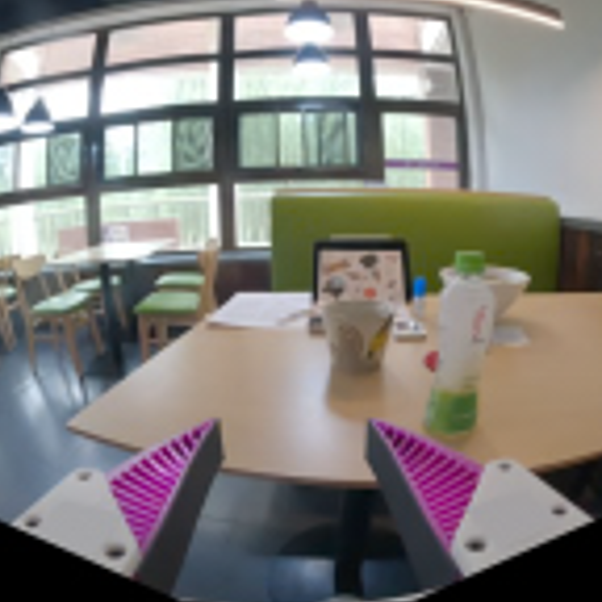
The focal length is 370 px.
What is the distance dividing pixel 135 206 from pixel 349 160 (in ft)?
6.777

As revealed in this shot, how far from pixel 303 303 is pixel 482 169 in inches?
106.64

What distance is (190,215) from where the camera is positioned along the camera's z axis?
3.247 metres

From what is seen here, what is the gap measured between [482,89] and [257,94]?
2035 mm

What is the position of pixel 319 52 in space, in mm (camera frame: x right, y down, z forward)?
(144, -1825, 2244)

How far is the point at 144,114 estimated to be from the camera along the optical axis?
291.8 cm

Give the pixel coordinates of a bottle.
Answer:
[457, 353]

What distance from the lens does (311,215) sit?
1.461 meters

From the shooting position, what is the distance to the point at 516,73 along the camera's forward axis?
180.6 centimetres

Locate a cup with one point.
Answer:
(357,332)

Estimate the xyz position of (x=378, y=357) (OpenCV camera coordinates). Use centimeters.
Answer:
(10.9, 8.0, 50.6)

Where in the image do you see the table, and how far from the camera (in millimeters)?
(583, 382), 391 millimeters

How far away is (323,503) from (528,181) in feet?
7.304

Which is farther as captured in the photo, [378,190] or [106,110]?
[106,110]

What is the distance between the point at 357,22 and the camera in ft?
9.028

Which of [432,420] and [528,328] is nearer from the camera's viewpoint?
[432,420]

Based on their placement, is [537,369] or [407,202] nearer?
[537,369]

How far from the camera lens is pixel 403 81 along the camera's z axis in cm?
293.8

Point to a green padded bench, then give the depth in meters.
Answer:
(415, 236), 1.436 meters

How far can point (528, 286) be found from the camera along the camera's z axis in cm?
141.7

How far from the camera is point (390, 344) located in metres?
0.605
